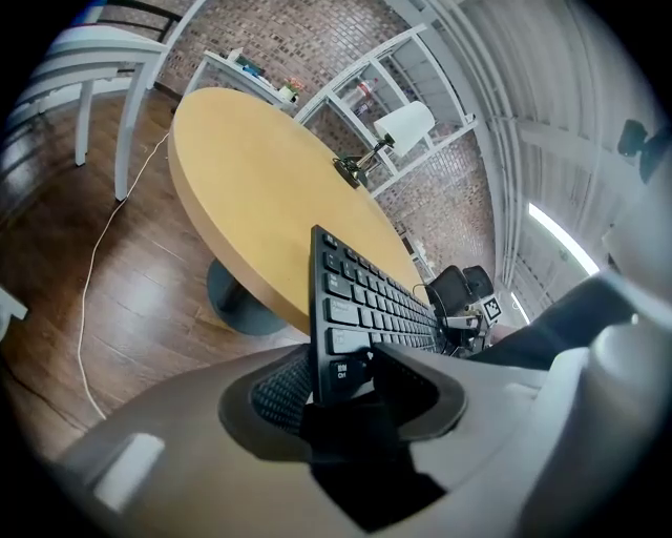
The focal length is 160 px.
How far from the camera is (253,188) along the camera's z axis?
136 mm

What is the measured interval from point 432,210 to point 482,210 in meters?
1.130

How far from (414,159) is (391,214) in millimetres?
891

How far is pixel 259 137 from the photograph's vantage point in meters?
0.212

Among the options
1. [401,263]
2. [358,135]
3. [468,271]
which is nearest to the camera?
[401,263]

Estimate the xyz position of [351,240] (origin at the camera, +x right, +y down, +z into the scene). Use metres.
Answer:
(0.019, -0.044, 0.261)

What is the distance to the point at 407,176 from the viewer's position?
76.02 inches

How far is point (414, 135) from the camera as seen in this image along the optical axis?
1.385ft

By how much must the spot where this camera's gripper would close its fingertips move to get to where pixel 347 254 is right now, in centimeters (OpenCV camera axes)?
(-0.2, -6.3, 2.3)

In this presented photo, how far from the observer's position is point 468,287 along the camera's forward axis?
1181 millimetres

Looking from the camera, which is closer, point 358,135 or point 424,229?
point 358,135

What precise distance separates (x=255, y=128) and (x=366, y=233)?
317 mm

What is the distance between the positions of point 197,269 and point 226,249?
0.914m

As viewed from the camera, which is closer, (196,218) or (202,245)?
(196,218)

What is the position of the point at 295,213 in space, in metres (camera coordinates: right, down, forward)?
(-0.050, -0.060, 0.172)

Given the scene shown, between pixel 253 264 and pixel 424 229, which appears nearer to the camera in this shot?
pixel 253 264

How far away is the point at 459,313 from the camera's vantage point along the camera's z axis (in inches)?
48.07

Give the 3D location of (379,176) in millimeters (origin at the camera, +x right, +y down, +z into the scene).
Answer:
(539, -1228, 1942)

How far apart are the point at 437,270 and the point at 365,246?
12.656ft

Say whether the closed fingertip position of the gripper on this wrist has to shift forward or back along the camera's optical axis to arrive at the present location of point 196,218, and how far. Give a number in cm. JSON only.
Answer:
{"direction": "back", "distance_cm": 2.1}

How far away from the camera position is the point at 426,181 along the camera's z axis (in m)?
1.976

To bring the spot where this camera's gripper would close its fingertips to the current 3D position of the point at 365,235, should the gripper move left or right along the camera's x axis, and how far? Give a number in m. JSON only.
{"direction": "right", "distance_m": 0.050}

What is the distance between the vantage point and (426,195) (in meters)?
2.140

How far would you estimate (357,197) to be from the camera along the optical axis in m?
0.533

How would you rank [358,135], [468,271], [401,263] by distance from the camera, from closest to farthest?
[401,263] < [468,271] < [358,135]

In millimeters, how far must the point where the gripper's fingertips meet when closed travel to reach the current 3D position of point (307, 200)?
190

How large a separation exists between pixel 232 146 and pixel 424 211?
2.779 metres
